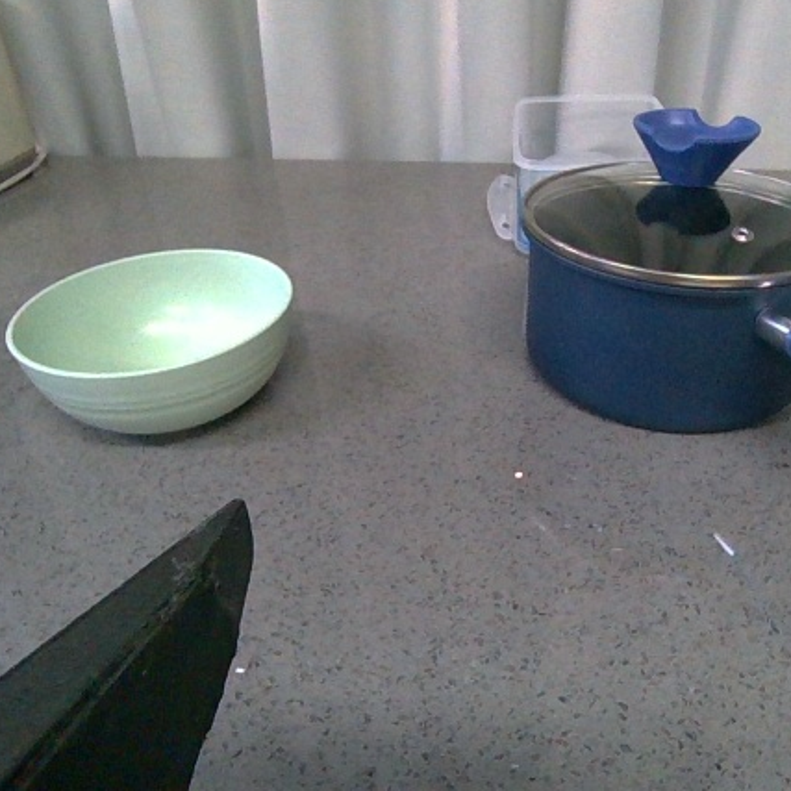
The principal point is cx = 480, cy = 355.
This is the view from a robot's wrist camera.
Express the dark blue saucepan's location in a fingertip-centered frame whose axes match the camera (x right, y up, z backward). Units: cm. (8.1, 4.0, -23.2)
